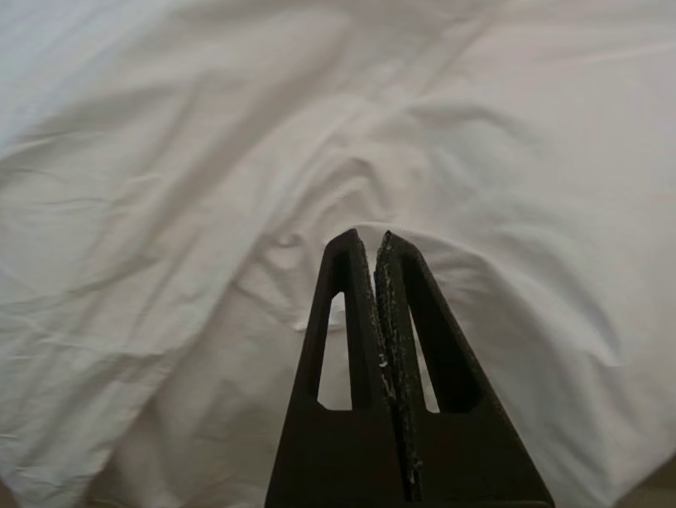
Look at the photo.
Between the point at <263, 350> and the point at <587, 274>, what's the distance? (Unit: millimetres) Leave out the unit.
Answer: 233
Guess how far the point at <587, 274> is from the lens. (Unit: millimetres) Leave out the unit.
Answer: 323
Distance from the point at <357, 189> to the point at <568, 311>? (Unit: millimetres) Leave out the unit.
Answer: 157
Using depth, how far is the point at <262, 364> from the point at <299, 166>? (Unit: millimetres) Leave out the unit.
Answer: 154
